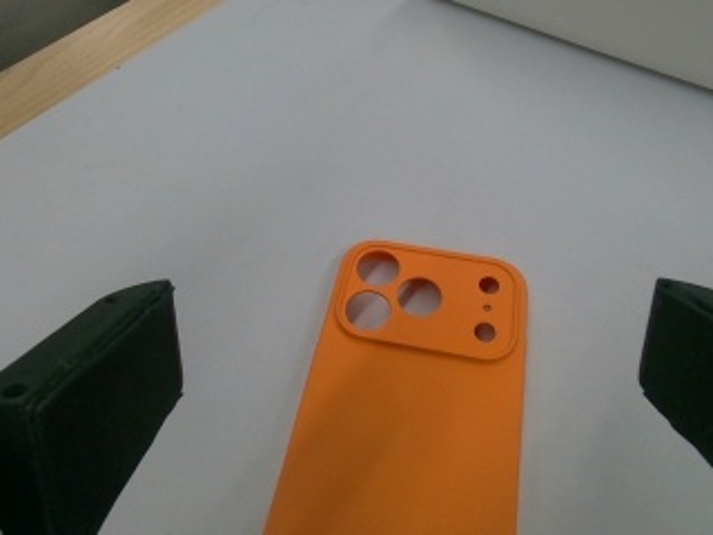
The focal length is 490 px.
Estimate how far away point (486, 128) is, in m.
0.253
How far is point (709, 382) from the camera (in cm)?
7.5
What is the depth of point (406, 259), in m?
0.196
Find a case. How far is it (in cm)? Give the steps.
Pixel: (422, 413)
Edges: (306, 386), (522, 399)
Size in pixels = √((522 − 306)² + (399 − 386)²) = 216 px
Actual size ≈ 7.4 cm
Distance from the camera = focal length × actual size / size in pixels = 490 × 7.4 / 216 = 16.8 cm
